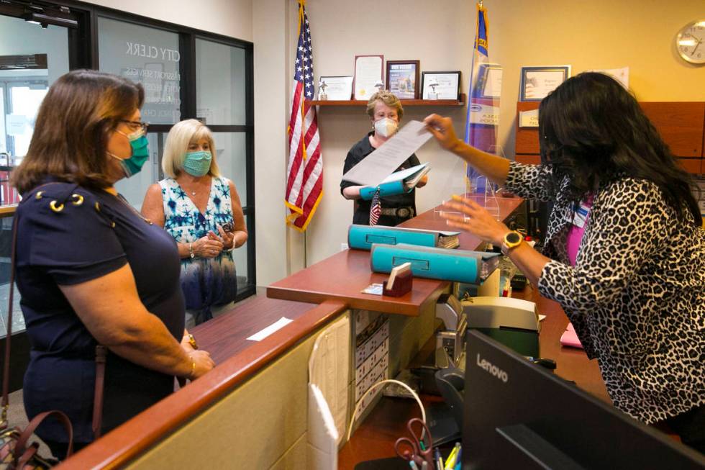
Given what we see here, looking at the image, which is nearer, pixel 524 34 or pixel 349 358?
pixel 349 358

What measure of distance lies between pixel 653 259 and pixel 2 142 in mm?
3434

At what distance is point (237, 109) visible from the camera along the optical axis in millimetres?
5660

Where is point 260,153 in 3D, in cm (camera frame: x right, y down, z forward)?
(-85, -75, 577)

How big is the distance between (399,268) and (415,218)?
132 cm

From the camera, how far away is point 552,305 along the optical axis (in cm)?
291

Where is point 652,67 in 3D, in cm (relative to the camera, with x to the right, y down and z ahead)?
(228, -127, 473)

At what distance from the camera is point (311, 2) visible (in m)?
5.57

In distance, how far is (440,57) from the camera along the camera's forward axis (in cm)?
521

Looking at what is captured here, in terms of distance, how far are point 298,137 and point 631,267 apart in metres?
4.42

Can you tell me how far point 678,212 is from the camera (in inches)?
51.3

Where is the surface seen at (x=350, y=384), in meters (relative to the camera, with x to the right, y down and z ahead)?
(0.00, 0.36, 1.51)

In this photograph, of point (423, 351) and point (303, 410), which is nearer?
point (303, 410)

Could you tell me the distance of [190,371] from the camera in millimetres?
1400

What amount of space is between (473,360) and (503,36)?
4659 mm

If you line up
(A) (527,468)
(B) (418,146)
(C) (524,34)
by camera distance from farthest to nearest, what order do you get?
1. (C) (524,34)
2. (B) (418,146)
3. (A) (527,468)

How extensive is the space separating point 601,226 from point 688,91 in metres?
4.07

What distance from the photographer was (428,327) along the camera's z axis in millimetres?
2328

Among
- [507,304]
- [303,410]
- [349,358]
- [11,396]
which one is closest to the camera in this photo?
[303,410]

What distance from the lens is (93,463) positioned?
756 mm

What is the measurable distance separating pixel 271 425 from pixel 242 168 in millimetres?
4875

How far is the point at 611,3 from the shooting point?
476cm

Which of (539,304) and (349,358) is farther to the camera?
(539,304)
